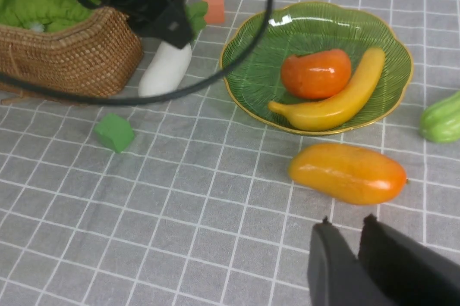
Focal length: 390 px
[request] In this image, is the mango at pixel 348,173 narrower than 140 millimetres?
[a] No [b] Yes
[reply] b
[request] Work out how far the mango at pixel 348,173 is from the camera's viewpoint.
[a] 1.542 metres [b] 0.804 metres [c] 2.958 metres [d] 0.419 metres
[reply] d
